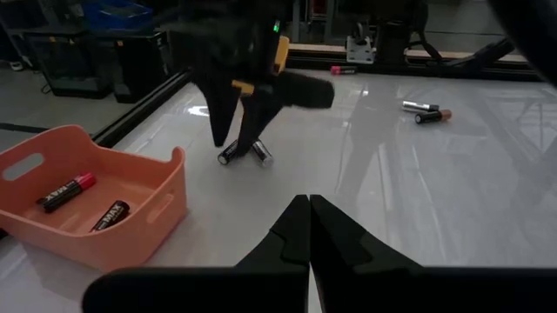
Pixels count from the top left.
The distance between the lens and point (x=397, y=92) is 18.5in.
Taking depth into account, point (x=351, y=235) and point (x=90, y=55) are 111.6in apart.
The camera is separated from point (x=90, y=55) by 89.4in.
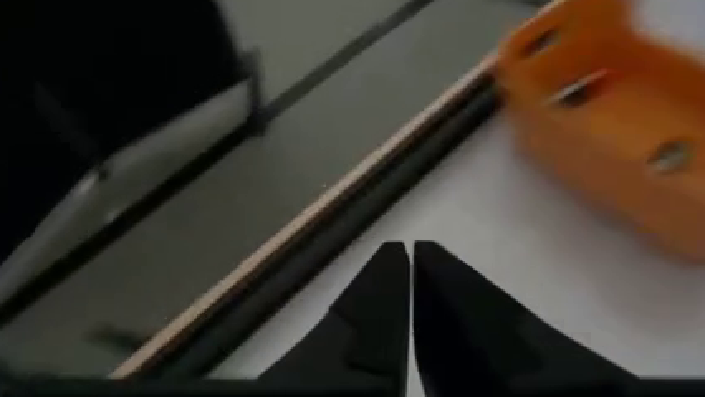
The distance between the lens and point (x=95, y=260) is 56.7in.
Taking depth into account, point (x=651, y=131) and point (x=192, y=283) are 47.3in apart.
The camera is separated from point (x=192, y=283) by 52.6in.
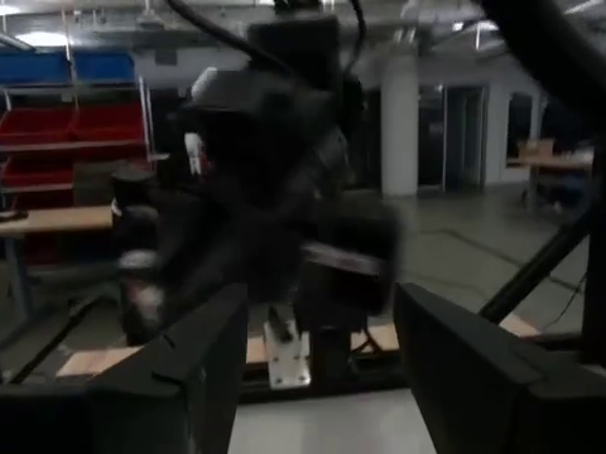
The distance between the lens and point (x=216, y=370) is 2.9in.
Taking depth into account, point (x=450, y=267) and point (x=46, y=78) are 147.6in apart.
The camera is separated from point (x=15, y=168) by 128.8in.
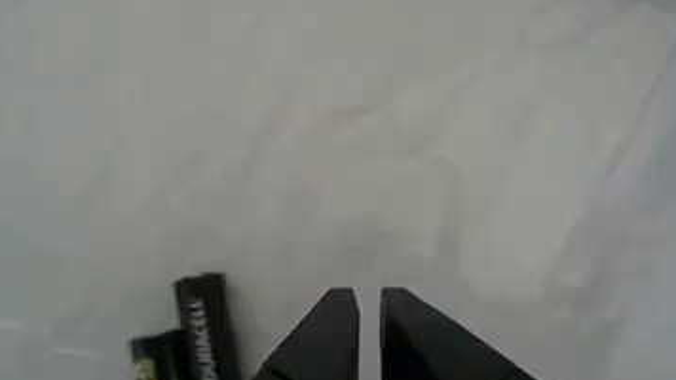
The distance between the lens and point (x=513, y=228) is 6.7in.
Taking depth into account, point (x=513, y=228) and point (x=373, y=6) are 2.9in apart.
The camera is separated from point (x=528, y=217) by 6.7in.
